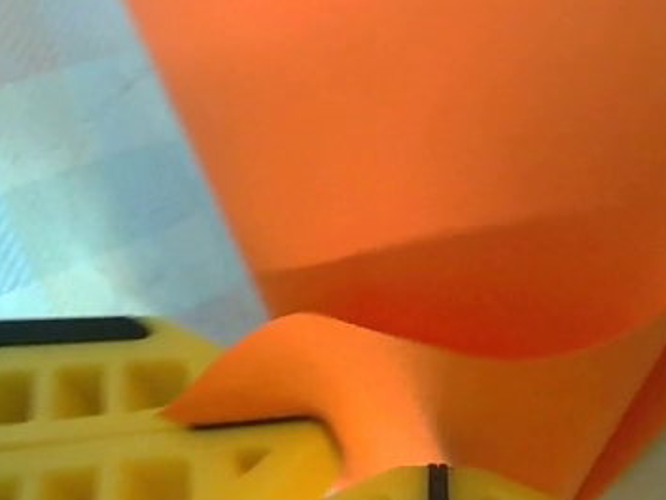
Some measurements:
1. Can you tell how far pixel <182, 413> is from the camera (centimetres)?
I'd say 12.6 centimetres.
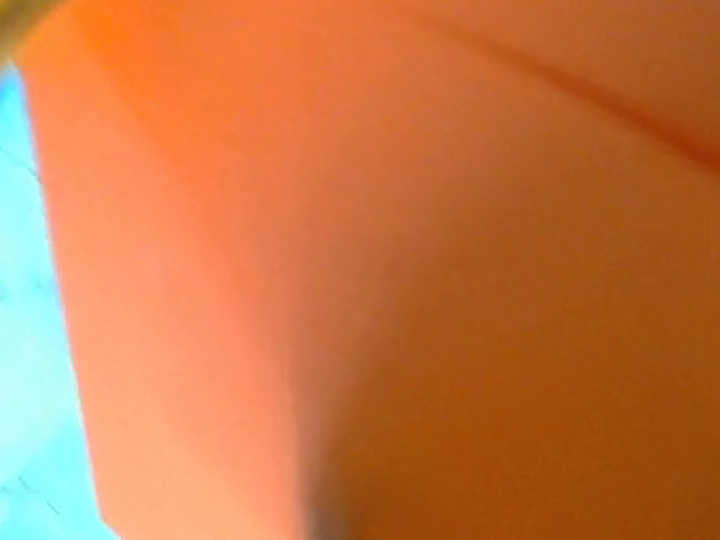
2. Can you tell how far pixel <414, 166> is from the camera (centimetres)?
I'd say 6.3 centimetres.
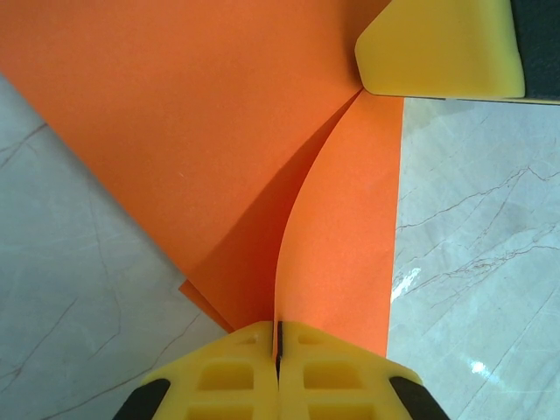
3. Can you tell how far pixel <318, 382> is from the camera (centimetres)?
I'd say 7.0 centimetres.
